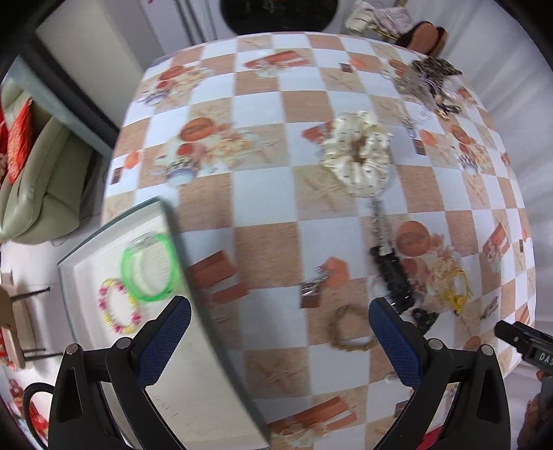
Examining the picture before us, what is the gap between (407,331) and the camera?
7.1 cm

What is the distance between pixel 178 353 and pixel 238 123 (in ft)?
0.939

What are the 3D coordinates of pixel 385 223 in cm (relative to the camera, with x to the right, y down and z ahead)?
(12.0, -1.5, 21.9)

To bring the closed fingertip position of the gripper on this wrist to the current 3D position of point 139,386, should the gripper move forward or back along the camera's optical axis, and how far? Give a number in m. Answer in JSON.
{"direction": "back", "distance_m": 0.086}

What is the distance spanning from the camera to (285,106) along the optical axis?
0.249 metres

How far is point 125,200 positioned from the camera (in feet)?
0.755

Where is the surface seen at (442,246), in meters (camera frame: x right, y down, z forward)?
(0.208, 0.013, 0.213)

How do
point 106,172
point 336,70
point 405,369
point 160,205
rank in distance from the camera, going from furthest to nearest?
point 106,172
point 336,70
point 160,205
point 405,369

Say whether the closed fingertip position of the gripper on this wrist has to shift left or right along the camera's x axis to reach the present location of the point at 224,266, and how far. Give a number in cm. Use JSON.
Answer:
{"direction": "left", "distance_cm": 5.6}

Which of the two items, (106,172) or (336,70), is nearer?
(336,70)

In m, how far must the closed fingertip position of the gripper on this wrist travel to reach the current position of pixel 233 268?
0.095

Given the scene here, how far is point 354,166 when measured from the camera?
21.0 centimetres

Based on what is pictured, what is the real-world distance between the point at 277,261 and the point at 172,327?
13.9 centimetres

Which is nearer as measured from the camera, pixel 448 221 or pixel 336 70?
pixel 448 221

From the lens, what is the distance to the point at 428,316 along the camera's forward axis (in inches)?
7.38

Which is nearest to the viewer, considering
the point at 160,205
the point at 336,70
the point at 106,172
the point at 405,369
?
the point at 405,369

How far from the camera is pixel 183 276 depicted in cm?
20.1

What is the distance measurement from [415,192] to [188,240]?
278mm

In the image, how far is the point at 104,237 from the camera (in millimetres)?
200

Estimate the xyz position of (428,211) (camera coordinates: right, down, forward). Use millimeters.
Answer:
(189, -32, 221)

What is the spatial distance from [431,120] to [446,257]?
22.7 centimetres

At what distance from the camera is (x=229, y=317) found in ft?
0.671

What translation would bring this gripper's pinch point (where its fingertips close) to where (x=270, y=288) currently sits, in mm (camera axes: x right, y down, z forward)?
(-8, 17, 79)

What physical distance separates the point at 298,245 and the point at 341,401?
18.9 centimetres

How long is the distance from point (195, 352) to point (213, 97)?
1.096ft

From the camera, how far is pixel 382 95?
0.255m

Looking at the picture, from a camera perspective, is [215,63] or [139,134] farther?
[215,63]
